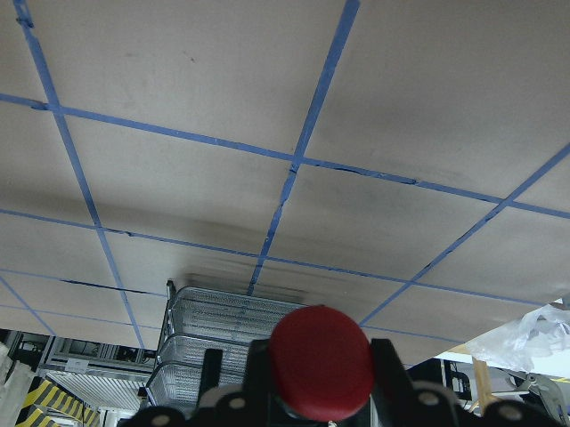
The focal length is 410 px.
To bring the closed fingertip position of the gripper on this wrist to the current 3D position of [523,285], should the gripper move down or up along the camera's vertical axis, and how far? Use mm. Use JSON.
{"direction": "down", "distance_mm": 50}

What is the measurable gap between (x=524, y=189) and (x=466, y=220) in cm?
7.7

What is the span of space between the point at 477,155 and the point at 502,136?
0.097 ft

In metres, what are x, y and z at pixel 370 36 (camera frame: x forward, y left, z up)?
(0.306, -0.061, 0.133)

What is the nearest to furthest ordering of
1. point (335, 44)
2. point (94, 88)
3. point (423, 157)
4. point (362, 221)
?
1. point (335, 44)
2. point (94, 88)
3. point (423, 157)
4. point (362, 221)

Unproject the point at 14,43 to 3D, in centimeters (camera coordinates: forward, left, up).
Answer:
(33.9, 22.5, 14.2)

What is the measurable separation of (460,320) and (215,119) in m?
0.625

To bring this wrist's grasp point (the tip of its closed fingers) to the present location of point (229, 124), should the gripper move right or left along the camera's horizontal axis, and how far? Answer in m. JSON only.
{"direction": "left", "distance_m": 0.068}

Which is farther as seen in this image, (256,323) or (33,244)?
(256,323)

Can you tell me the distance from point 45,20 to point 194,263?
16.62 inches

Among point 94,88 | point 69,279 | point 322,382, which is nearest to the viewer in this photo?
point 322,382

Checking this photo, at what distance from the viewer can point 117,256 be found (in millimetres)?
673

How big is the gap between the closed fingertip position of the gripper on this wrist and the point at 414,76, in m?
0.258

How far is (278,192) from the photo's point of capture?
483 millimetres

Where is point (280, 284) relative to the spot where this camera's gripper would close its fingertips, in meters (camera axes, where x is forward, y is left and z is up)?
(0.550, 0.023, -0.061)

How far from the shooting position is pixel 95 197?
527 mm

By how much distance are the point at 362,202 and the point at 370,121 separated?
13.0 cm

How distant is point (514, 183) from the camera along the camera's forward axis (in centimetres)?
43.3

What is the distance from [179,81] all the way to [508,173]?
0.332m

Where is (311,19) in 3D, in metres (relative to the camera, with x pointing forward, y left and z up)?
(0.299, -0.017, 0.142)

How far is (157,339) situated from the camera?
107.9cm

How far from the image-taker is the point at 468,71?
1.062 feet

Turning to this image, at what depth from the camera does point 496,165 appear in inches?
16.21

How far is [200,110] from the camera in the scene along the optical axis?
385mm

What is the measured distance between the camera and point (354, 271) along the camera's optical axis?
64.5 cm

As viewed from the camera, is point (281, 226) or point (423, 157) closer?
point (423, 157)

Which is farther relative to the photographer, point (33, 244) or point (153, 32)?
point (33, 244)
